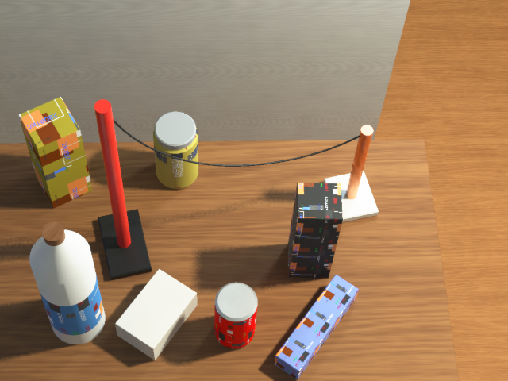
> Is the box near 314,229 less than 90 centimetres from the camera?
Nope
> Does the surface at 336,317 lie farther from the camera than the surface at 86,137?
Nope
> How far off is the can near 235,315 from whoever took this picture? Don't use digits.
One hundred fifty-four centimetres
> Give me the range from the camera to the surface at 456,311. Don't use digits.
Two hundred forty-six centimetres
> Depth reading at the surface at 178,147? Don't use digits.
One hundred sixty-seven centimetres
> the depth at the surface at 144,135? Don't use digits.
Two hundred forty-one centimetres
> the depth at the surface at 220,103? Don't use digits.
Two hundred thirty-one centimetres
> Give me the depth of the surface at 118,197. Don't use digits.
One hundred fifty-six centimetres
